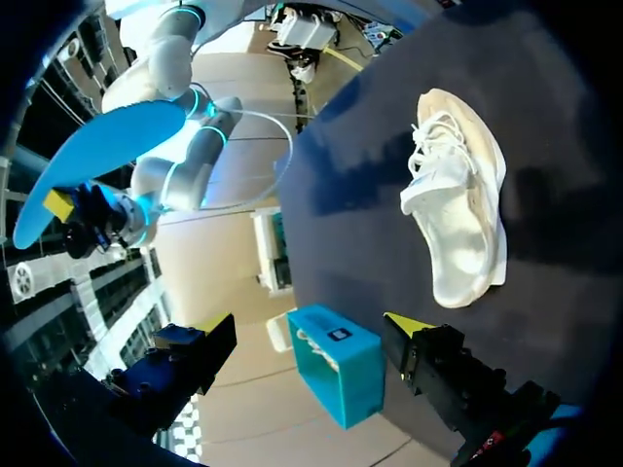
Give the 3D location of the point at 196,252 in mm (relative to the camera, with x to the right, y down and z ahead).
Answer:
(-1261, 158, 2040)

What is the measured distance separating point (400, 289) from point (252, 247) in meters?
2.105

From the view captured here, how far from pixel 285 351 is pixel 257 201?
1.855 m

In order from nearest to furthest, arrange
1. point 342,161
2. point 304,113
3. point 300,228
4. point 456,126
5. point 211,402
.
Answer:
point 456,126 < point 342,161 < point 300,228 < point 211,402 < point 304,113

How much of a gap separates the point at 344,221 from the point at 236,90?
88.78 inches

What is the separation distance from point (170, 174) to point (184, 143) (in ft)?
4.970

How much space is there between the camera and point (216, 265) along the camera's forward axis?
85.41 inches

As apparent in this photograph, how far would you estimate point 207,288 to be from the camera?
216.0 centimetres

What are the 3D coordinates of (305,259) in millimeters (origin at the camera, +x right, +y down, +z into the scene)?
(-19, 85, 836)

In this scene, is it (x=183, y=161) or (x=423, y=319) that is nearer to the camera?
(x=423, y=319)

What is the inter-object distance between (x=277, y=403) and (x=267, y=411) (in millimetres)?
157

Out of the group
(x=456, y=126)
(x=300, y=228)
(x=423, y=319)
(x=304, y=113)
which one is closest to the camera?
(x=456, y=126)

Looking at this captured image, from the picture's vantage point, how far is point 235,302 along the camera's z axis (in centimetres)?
233.3

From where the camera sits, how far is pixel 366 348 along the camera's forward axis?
0.421 meters

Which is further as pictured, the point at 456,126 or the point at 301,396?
the point at 301,396

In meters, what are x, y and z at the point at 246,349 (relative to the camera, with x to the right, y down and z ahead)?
(-0.781, 1.384, 2.205)

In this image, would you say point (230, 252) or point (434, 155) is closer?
point (434, 155)

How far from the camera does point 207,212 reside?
203.6 centimetres

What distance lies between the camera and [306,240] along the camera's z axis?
2.619 ft

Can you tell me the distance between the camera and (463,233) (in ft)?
0.638

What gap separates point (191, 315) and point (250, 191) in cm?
168.7

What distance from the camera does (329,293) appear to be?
67.9 centimetres

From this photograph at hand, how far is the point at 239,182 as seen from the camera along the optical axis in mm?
2045
